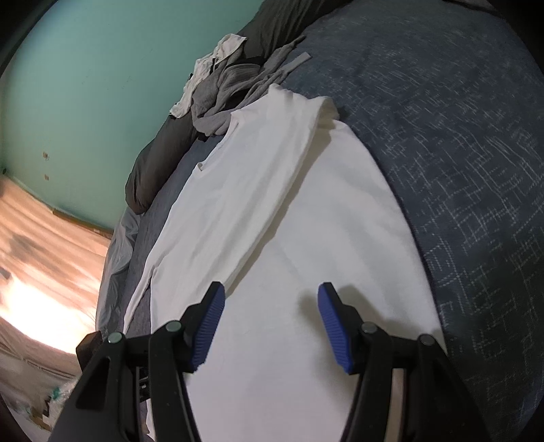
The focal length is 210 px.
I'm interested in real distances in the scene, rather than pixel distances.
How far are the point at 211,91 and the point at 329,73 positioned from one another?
0.51 m

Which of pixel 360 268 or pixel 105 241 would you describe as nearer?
pixel 360 268

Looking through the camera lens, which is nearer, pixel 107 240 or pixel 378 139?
pixel 378 139

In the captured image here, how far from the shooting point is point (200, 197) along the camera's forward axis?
41.1 cm

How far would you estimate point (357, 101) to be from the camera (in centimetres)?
18.8

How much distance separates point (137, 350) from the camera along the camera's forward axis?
6.2 cm

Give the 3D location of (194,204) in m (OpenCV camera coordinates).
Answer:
(-0.160, -0.060, 0.418)

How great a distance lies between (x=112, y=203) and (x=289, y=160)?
6.088ft

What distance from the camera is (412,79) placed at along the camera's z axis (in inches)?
5.29

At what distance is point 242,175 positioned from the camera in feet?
1.00

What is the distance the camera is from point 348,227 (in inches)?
5.80

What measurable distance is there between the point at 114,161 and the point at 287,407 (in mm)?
1684

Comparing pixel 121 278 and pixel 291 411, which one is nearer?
pixel 291 411

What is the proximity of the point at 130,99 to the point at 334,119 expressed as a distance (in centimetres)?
129.5

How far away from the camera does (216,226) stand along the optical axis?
30.5 cm

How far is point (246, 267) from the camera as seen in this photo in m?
0.22

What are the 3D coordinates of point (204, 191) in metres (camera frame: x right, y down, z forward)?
(-0.139, -0.086, 0.412)
